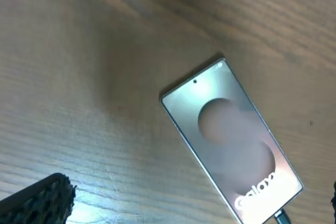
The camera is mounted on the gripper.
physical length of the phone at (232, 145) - 16.1 centimetres
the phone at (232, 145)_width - 7.7 centimetres
